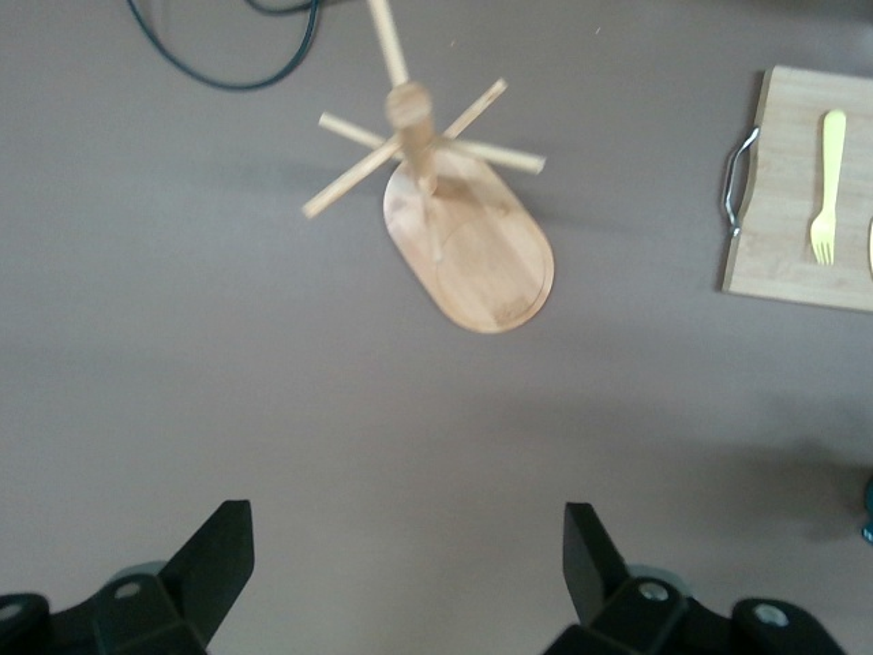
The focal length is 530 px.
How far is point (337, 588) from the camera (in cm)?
63.5
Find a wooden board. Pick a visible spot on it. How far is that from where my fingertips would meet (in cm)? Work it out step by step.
Where the fingertips would meet: at (407, 533), depth ~ 16.4 cm
Wooden board: at (771, 262), depth ~ 57.2 cm
Forward = object depth - fingertip depth = 57.2 - 16.4 = 40.8 cm
Right of the fingertips ~ 37.1 cm
Down from the fingertips ~ -13.9 cm
Distance = sqrt(forward**2 + right**2 + down**2) = sqrt(40.8**2 + 37.1**2 + (-13.9)**2) = 56.9 cm
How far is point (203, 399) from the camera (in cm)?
60.8
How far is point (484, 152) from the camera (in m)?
0.339
